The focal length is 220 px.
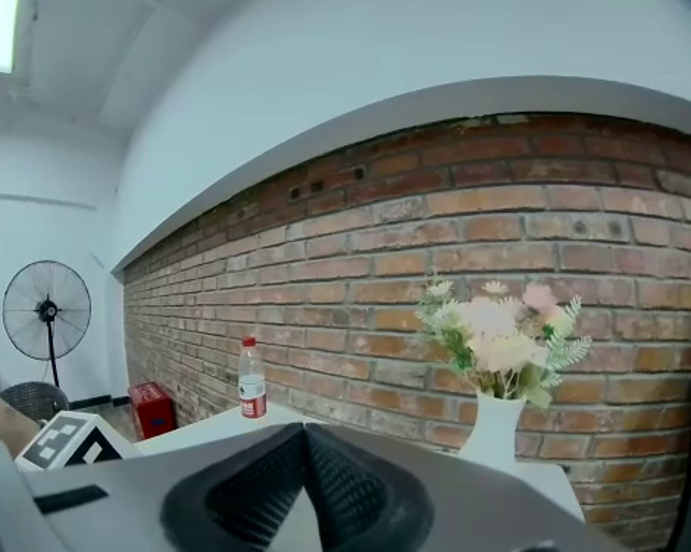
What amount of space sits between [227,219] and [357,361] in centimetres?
67.2

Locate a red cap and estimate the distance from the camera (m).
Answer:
(249,342), 0.446 m

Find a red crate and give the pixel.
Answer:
(153, 405)

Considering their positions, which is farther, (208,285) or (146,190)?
(146,190)

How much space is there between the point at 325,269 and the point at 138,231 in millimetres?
1164

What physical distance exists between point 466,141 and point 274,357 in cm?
70.2

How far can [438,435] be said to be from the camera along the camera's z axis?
0.371m

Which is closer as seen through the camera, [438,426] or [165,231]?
[438,426]

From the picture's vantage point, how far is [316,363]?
0.514m

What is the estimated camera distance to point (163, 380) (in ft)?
3.074

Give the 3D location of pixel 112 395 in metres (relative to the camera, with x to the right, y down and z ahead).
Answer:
(-2.272, 1.123, 1.264)

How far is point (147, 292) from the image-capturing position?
44.30 inches

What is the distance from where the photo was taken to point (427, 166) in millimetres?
455

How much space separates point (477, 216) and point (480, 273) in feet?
0.354

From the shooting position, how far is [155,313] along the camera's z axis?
1033mm

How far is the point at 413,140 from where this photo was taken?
1.547 ft

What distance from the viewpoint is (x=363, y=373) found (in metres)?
0.459

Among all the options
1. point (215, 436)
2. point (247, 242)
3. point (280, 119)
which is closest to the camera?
point (215, 436)

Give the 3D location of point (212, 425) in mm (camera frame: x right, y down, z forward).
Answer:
(-313, 356, 400)

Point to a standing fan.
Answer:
[46,314]
